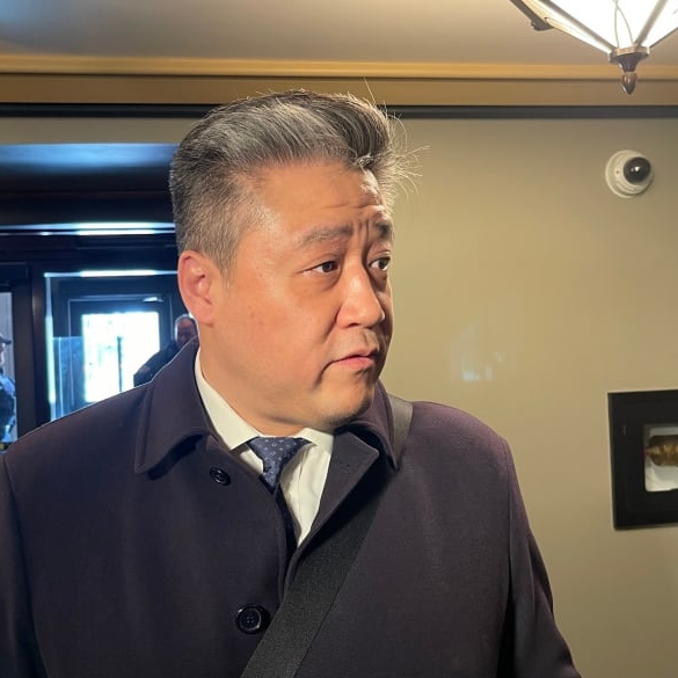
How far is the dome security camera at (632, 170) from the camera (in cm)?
213.1
